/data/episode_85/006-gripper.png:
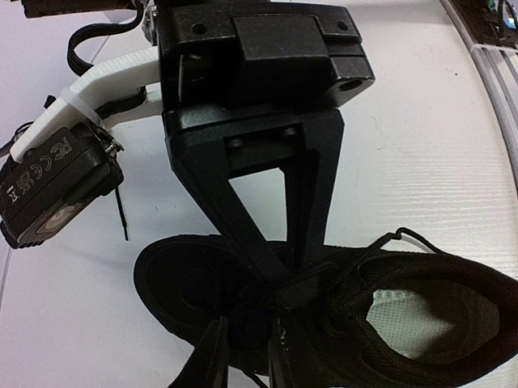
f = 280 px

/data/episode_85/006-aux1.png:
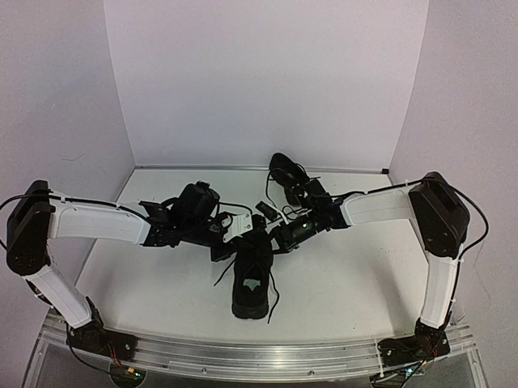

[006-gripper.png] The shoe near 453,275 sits one hundred nine millimetres from the camera.
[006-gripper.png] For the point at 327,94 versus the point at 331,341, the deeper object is the point at 331,341.
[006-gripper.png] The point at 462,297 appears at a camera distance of one hundred twenty-eight millimetres.
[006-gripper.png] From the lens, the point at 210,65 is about seventy-two millimetres away.
